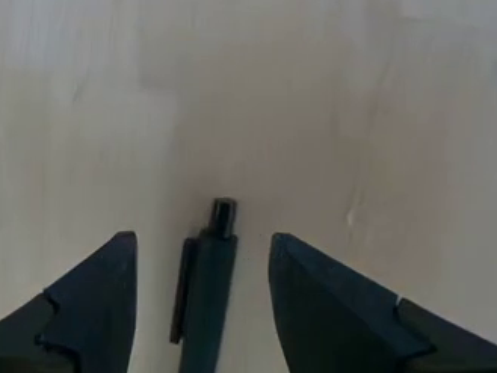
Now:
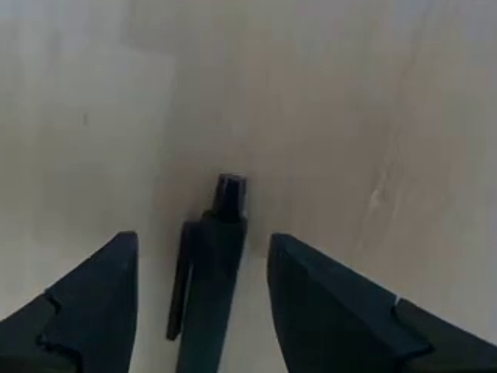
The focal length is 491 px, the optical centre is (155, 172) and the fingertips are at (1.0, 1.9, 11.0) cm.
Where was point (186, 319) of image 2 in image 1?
[187, 323]
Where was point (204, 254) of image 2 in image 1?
[202, 266]
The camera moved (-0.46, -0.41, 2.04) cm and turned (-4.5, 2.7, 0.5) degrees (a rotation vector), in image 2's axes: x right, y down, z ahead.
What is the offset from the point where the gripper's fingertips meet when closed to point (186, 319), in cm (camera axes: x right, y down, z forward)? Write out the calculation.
In image 1: (187, 323)
Lens distortion: small
With the camera's turn undone = (187, 323) rotated by (4.5, -2.7, -0.5) degrees = (165, 281)
Shift in y = 281 - 319 = -38 px
Pixels from centre = 281 - 172 = 109 px
Depth = (focal length × move down - pixels from centre × move ahead) / shift = (491 × (-0.41) - 109 × 2.04) / (-38) = (-201.31 - 222.36) / (-38) = -423.67 / (-38) = 11.1 cm
Right of the camera = (x - centre x) × depth / focal length = (186 - 155) × 11.1 / 491 = 0.7 cm
Down from the camera = (y - centre y) × depth / focal length = (319 - 172) × 11.1 / 491 = 3.3 cm
Offset = (right, down, depth) - fingertips = (0.7, 3.3, 11.1) - (1.0, 1.9, 11.0) = (-0.3, 1.4, 0.1) cm
Would closing now pinch that exact spot? maybe
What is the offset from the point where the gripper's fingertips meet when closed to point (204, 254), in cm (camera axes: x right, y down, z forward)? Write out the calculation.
In image 1: (202, 266)
Lens distortion: small
With the camera's turn undone = (202, 266) rotated by (4.5, -2.7, -0.5) degrees = (179, 226)
Shift in y = 226 - 254 = -28 px
Pixels from centre = 226 - 172 = 54 px
Depth = (focal length × move down - pixels from centre × move ahead) / shift = (491 × (-0.41) - 54 × 2.04) / (-28) = (-201.31 - 110.16) / (-28) = -311.47 / (-28) = 11.1 cm
Right of the camera = (x - centre x) × depth / focal length = (204 - 155) × 11.1 / 491 = 1.1 cm
Down from the camera = (y - centre y) × depth / focal length = (254 - 172) × 11.1 / 491 = 1.9 cm
Offset = (right, down, depth) - fingertips = (1.1, 1.9, 11.1) - (1.0, 1.9, 11.0) = (0.1, 0.0, 0.1) cm
Would closing now pinch that exact spot? yes
